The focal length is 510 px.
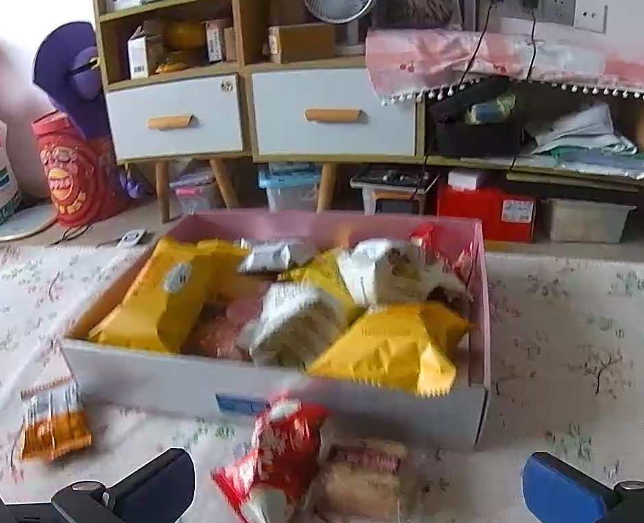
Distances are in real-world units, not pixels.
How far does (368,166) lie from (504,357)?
91.4cm

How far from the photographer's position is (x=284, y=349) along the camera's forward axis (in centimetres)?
25.5

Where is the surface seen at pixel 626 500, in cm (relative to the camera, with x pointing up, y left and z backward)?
(-4.2, -5.5, -7.2)

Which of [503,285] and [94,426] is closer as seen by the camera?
[94,426]

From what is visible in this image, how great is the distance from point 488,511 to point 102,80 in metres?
1.287

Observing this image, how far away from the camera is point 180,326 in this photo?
0.295 metres

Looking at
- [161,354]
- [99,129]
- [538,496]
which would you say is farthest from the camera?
[99,129]

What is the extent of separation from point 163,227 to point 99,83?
0.439 meters

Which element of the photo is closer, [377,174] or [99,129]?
[377,174]

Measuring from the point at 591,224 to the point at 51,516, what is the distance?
1.229 m

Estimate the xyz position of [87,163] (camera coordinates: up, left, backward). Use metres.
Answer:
(0.303, 0.680, -1.349)

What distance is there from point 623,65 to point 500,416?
1008 millimetres

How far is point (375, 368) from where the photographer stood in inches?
9.29

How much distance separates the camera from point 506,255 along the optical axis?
42.6cm

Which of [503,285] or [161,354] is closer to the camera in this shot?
[161,354]

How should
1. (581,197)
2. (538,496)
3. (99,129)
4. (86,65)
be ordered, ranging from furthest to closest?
(99,129) > (86,65) > (581,197) > (538,496)

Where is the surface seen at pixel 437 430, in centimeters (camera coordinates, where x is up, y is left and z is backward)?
(-8.3, -5.7, -23.7)

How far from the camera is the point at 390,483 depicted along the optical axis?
208mm

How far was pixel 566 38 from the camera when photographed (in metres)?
1.111

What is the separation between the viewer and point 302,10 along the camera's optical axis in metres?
1.108

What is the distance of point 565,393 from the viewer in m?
0.275

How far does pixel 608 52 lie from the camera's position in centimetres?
93.7

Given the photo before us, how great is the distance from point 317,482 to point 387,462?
3.4cm
